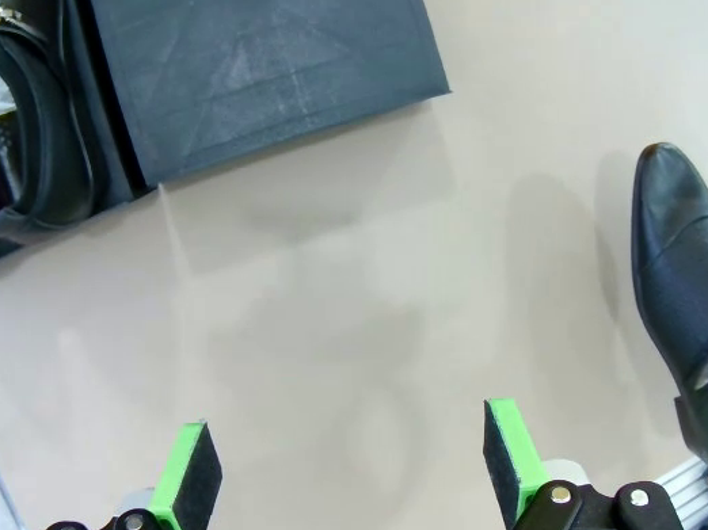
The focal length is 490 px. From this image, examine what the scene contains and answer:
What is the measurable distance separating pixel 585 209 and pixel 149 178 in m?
0.34

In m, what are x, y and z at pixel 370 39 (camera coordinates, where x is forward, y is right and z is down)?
(0.304, 0.012, -0.150)

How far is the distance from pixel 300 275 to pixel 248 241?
0.05 meters

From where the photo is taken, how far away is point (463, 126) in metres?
0.38

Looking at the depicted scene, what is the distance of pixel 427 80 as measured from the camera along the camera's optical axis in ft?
1.04

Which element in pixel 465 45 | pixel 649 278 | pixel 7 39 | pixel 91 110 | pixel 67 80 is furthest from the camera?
pixel 465 45

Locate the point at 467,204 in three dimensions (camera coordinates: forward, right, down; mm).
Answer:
(383, 90, -49)

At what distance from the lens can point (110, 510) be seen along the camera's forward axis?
0.36 m

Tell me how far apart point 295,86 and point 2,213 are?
19.3cm

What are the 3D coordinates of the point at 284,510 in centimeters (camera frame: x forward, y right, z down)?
(37.3, -5.8, 20.4)

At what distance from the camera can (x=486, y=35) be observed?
0.38 m

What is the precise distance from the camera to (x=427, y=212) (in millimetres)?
381

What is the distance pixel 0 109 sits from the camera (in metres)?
0.21

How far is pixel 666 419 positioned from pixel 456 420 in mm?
228

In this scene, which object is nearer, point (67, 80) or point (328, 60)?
point (67, 80)

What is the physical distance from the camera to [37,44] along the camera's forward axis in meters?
0.21

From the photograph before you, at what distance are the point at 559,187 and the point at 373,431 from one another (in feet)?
0.83

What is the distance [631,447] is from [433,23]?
42.8cm

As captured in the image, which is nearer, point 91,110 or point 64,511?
point 91,110

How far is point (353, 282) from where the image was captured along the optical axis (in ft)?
1.24

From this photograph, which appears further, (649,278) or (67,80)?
(649,278)

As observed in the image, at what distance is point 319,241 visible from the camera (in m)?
0.37

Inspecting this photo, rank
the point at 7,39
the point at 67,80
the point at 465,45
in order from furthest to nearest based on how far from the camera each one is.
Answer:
the point at 465,45 → the point at 67,80 → the point at 7,39
